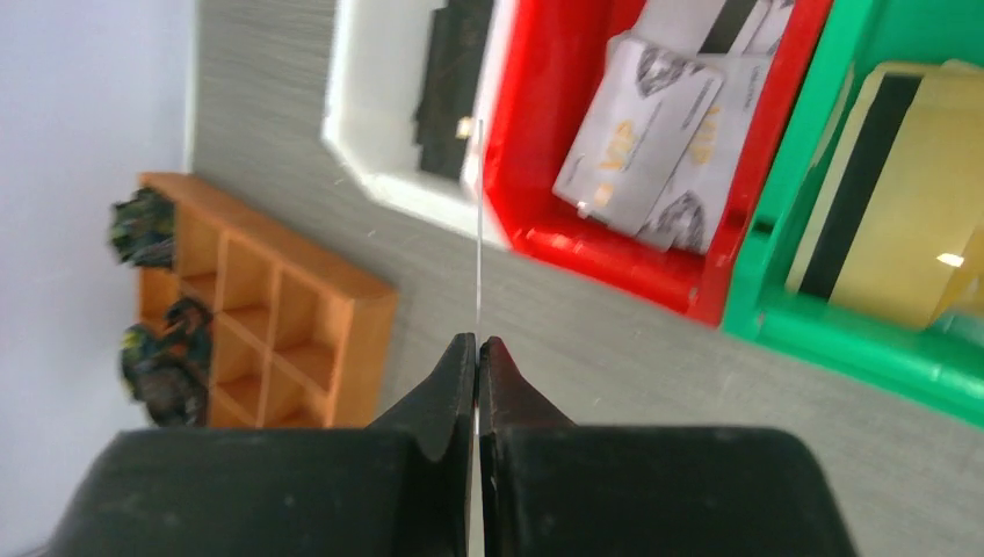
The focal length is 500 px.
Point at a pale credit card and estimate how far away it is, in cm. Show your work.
Pixel: (657, 89)
Edges: (598, 218), (675, 53)
Size in pixels = sqrt((675 - 598)^2 + (218 - 53)^2) = 182 px
True size ≈ 8.7 cm
Distance = focal length * true size / size in pixels = 500 * 8.7 / 182 = 23.9 cm
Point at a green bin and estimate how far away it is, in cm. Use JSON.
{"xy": [920, 364], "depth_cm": 18.6}
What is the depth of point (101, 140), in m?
0.556
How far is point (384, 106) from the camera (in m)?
0.318
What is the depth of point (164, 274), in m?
0.567
